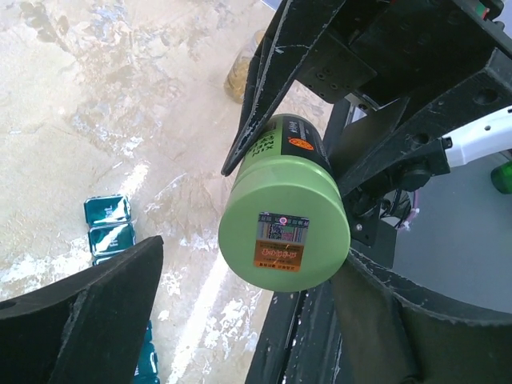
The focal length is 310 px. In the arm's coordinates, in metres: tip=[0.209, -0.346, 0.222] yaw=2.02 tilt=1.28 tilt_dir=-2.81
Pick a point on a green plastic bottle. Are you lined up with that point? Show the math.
Green plastic bottle: pixel (285, 232)
Where the gripper would land if it went straight down: (243, 246)
Error right in the image ≈ 0.001 m
Error up in the image ≈ -0.005 m, after correcting for the viewing angle (in raw pixels, the point is above the landing spot)
Image right, in the arm's axes = (cos(yaw), sin(yaw)) = (cos(2.02), sin(2.02)) = (-0.434, 0.901)
Image up, in the arm's axes = (-sin(yaw), cos(yaw)) = (-0.901, -0.434)
Move = error right · image right + error up · image up = 0.001 · (-0.434, 0.901) + (-0.005) · (-0.901, -0.434) = (0.004, 0.003) m
New position = tip + move = (0.209, -0.346) + (0.004, 0.003) = (0.213, -0.343) m
Distance to move = √(0.004² + 0.003²) = 0.005 m
Lined up (within 0.02 m)? 0.005 < 0.02, so yes
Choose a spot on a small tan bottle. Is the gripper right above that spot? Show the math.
Small tan bottle: pixel (235, 82)
Where the gripper would land if it went straight down: (243, 246)
Error right in the image ≈ 0.045 m, after correcting for the viewing angle (in raw pixels, the point is left of the landing spot)
Error up in the image ≈ 0.270 m
Image right, in the arm's axes = (cos(yaw), sin(yaw)) = (cos(2.02), sin(2.02)) = (-0.434, 0.901)
Image up, in the arm's axes = (-sin(yaw), cos(yaw)) = (-0.901, -0.434)
Move = error right · image right + error up · image up = 0.045 · (-0.434, 0.901) + 0.270 · (-0.901, -0.434) = (-0.263, -0.077) m
New position = tip + move = (0.209, -0.346) + (-0.263, -0.077) = (-0.054, -0.423) m
Distance to move = √((-0.263)² + (-0.077)²) = 0.274 m
Lined up (within 0.02 m)? 0.274 ≥ 0.02, so no
